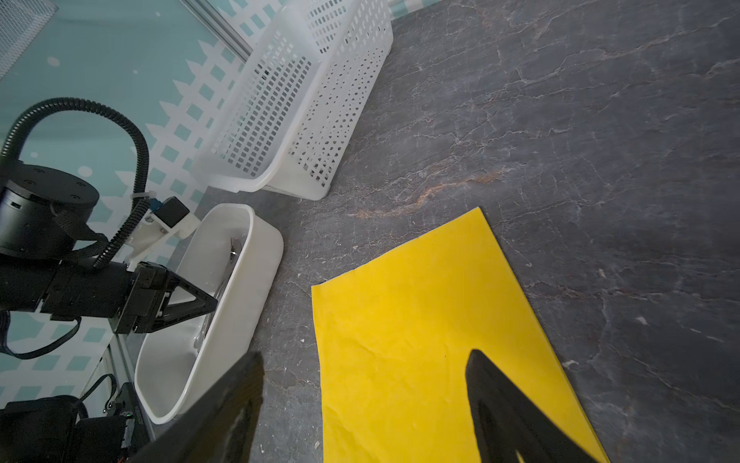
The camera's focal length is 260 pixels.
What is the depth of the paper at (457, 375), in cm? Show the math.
Real size ~ 20.0 cm
Edges: (324, 439), (544, 334)
Size in pixels = sqrt((544 - 324)**2 + (439 - 334)**2) = 244 px
Distance from the camera = focal length * real size / size in pixels = 260 * 20.0 / 244 = 21.3 cm
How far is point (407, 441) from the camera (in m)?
0.195
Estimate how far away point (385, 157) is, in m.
0.329
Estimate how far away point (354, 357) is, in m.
0.245
